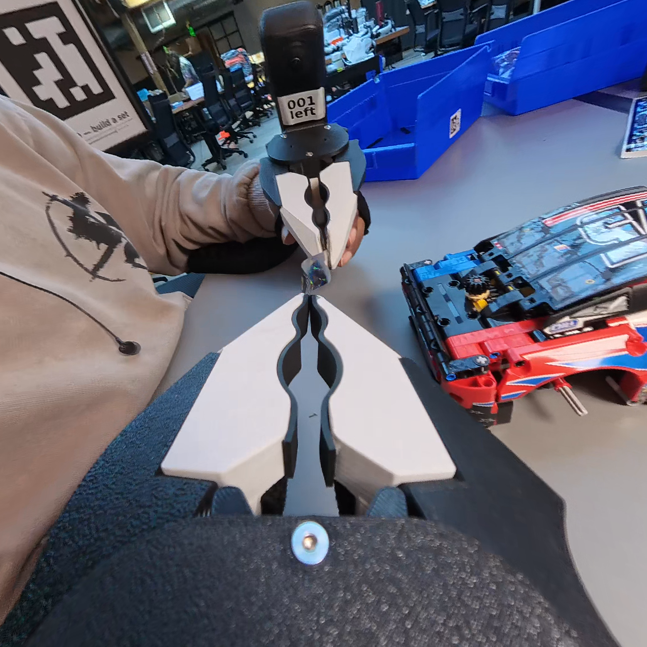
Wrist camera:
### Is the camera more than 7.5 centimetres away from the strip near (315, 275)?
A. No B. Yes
B

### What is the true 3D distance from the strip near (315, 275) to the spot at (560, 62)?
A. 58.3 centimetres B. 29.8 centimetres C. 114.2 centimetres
A

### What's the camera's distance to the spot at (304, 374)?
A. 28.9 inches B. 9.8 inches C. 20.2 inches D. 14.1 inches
B

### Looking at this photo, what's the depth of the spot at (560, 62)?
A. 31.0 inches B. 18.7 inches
B

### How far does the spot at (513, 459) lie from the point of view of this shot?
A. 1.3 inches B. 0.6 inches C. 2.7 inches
C

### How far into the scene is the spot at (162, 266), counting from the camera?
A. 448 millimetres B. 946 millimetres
A

